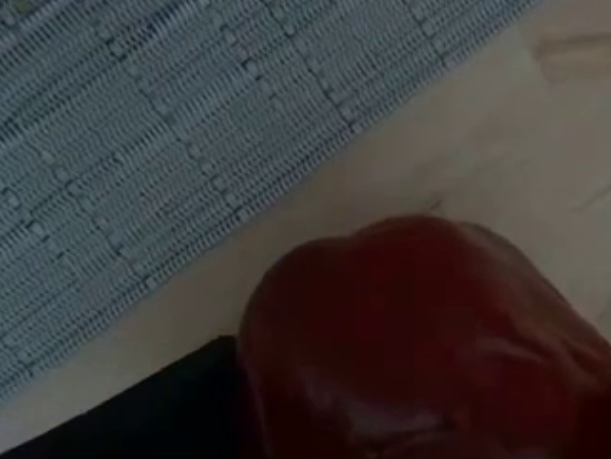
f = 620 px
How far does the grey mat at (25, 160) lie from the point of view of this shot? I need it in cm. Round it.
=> 13
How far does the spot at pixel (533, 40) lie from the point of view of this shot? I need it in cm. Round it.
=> 13
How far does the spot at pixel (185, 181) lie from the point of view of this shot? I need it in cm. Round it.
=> 13
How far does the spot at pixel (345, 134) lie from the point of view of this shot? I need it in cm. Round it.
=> 13
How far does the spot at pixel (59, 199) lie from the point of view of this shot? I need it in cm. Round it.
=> 13
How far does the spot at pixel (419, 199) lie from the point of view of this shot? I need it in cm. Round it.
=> 14
